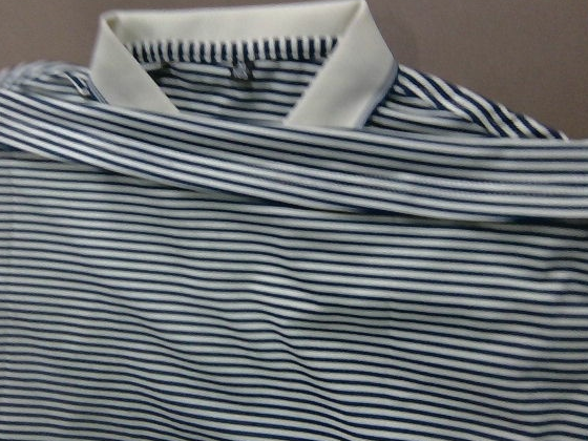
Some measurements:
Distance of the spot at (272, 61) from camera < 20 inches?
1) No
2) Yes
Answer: 2) Yes
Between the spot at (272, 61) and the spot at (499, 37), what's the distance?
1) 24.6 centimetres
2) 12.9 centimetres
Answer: 2) 12.9 centimetres
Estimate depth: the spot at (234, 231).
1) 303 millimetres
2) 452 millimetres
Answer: 1) 303 millimetres
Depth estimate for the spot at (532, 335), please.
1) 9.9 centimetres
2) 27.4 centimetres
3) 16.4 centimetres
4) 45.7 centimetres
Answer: 2) 27.4 centimetres
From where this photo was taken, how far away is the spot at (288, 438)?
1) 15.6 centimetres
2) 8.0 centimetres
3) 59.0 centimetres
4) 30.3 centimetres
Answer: 4) 30.3 centimetres
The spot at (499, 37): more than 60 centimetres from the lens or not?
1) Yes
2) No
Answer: 2) No
